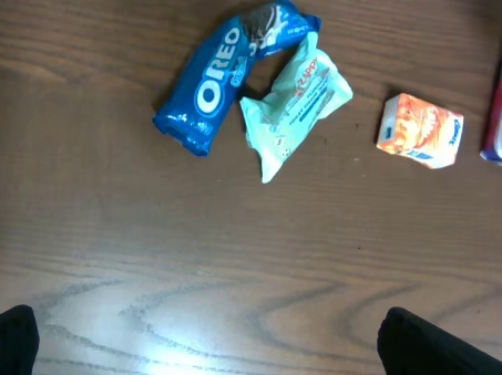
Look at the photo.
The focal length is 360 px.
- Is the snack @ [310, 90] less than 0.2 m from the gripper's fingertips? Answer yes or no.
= no
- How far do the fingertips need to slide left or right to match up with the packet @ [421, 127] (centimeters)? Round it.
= right by 21
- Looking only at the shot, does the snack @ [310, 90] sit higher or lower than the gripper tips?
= higher
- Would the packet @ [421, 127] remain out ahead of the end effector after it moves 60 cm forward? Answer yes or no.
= no
